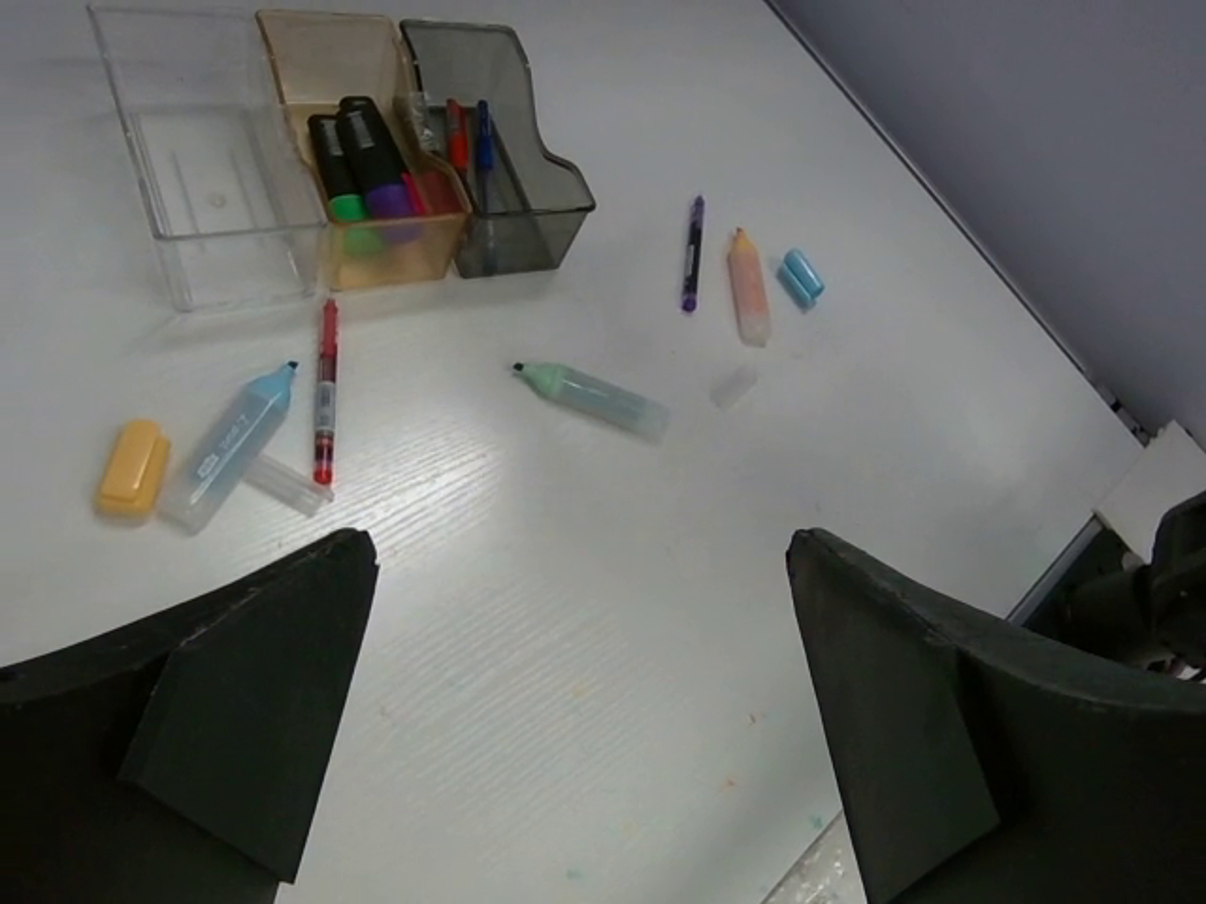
Teleop here, how wide is the light-blue marker located at (211,471) so I can set the jaws? Answer: Approximately 2.4 cm.
When you look at this photo, can you tell me which of the two, the light-blue marker located at (211,471) or the red pen located at (328,349), is positioned farther away from the camera that took it? Answer: The red pen.
how long is the light-blue marker located at (211,471) Answer: Approximately 10.1 cm.
What's the distance to the green marker located at (562,385) from the camera position? Answer: Approximately 45.2 cm.
